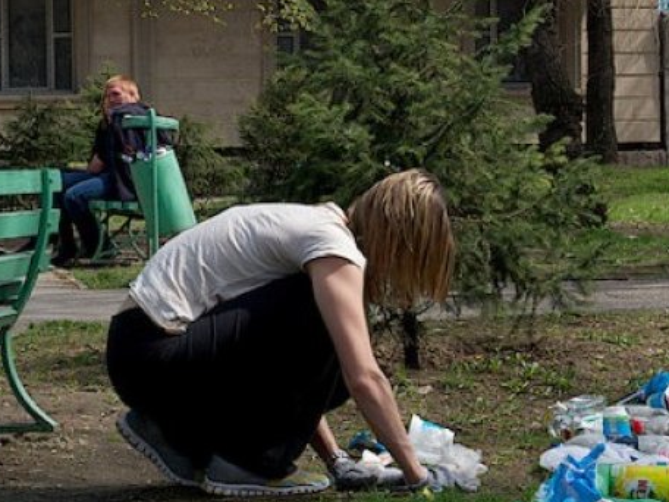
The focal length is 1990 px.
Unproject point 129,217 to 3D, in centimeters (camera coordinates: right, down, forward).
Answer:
(-157, -25, 1528)

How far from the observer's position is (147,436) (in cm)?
594

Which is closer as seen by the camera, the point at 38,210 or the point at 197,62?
the point at 38,210

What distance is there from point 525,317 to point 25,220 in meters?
2.69

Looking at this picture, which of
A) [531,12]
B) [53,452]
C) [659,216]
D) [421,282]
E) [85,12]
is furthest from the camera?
[85,12]

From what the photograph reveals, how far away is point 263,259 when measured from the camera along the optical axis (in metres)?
5.75

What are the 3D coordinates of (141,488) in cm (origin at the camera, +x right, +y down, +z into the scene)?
(-60, 73, 617)

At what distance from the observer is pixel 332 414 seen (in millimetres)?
7518

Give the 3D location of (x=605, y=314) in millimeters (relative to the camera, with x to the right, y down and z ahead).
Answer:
(1363, 321, 10023)

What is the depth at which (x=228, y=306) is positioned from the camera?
5754 mm

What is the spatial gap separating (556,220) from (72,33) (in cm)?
1948

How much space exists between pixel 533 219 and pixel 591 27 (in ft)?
62.1

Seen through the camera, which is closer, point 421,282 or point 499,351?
point 421,282

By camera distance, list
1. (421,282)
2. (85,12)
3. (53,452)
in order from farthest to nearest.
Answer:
(85,12), (53,452), (421,282)

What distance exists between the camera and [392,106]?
8.01 m

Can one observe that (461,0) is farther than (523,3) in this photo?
No

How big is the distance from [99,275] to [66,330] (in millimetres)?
3988

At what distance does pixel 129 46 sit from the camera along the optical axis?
88.2ft

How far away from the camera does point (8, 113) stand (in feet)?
87.1

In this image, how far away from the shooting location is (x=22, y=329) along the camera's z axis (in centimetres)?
1014

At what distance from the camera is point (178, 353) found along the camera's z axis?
5.69m

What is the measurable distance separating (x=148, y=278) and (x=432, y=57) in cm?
258

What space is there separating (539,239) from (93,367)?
202 centimetres
